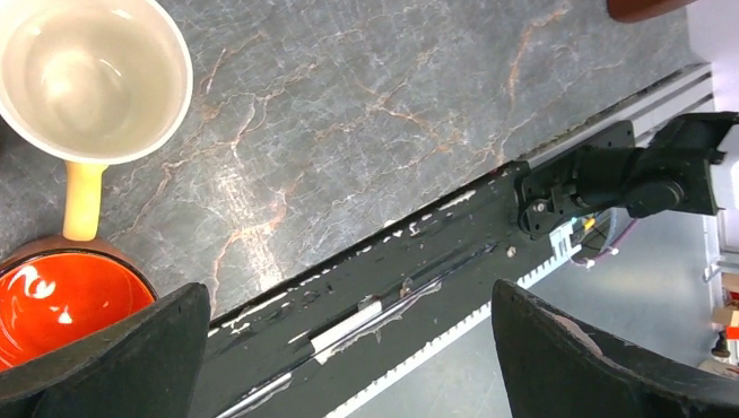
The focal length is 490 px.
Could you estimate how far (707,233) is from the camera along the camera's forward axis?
2.378ft

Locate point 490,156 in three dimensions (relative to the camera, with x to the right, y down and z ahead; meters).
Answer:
(0.116, -0.050, 0.476)

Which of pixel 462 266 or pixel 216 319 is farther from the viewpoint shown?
pixel 462 266

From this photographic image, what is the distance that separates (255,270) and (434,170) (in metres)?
0.18

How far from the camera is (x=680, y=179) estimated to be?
0.42 metres

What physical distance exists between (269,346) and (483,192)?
0.24m

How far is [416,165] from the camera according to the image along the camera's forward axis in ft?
1.41

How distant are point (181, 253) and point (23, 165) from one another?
10.5cm

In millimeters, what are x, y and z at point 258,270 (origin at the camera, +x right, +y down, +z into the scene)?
(-83, 46, 359)

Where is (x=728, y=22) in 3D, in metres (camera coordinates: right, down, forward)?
(0.456, -0.237, 0.643)

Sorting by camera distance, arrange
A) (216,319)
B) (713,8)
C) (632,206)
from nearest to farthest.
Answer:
(216,319)
(632,206)
(713,8)

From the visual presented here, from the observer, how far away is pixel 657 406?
0.07 metres

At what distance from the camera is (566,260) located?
0.55 meters

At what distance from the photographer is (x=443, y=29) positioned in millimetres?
432

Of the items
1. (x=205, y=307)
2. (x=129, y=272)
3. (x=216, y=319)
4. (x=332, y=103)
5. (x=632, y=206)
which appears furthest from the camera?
(x=632, y=206)

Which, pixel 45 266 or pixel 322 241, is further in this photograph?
pixel 322 241

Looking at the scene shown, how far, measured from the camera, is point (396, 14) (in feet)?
1.33

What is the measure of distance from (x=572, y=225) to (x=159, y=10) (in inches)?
18.76

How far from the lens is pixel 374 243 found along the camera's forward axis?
1.355ft

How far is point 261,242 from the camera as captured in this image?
14.11 inches

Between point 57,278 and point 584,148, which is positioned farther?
point 584,148

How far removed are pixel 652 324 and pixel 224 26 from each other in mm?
650
